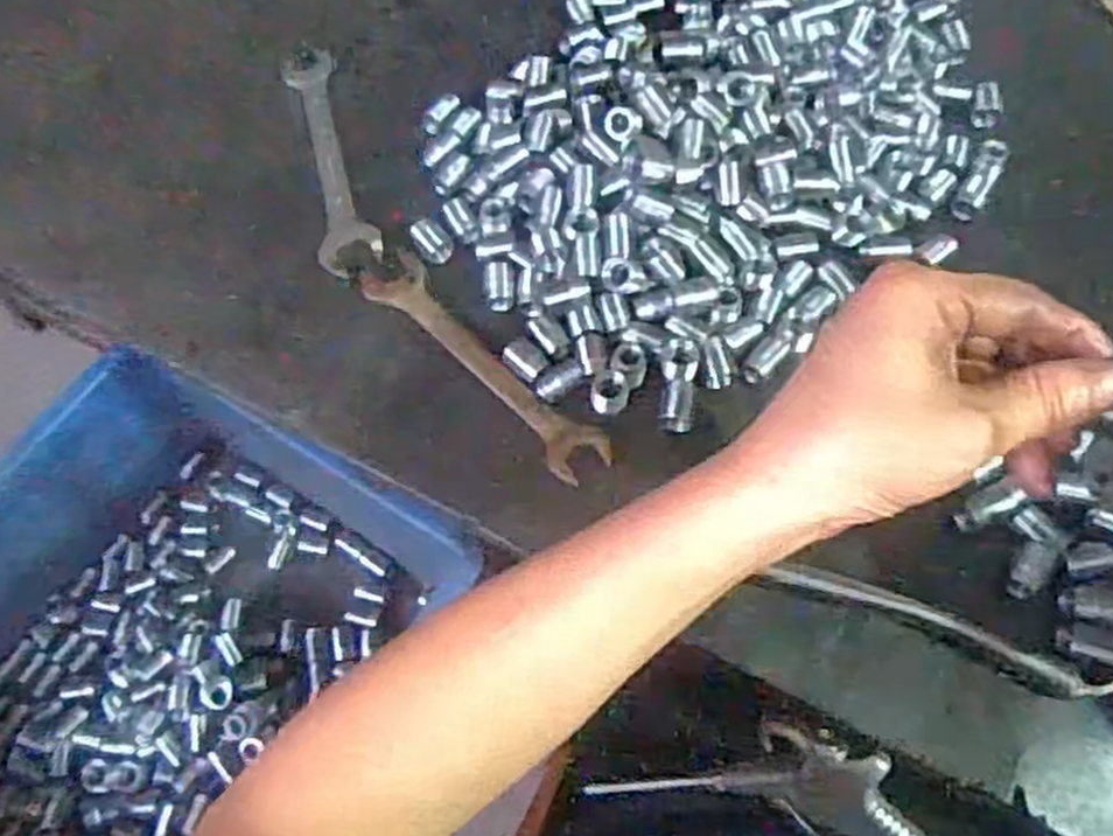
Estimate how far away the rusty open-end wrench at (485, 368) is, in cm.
47.8
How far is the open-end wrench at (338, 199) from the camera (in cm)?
55.3
